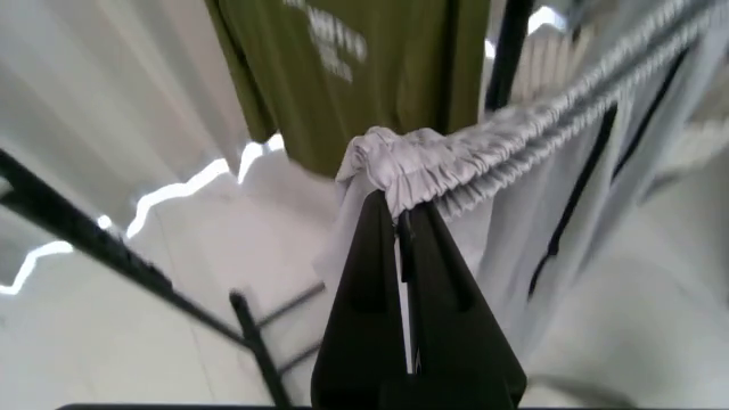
<question>Roughly how far is point [605, 361] from point [63, 322] in the actual scene in millimeters? Leave out the unit.</question>
<answer>1496</answer>
<question>Quick one: depth of point [646, 236] in millimeters? Leave out the unit.</question>
<answer>1015</answer>
<question>Need depth of point [76, 261] from the camera. Answer in millimeters. Leave out the unit.</question>
<answer>1211</answer>
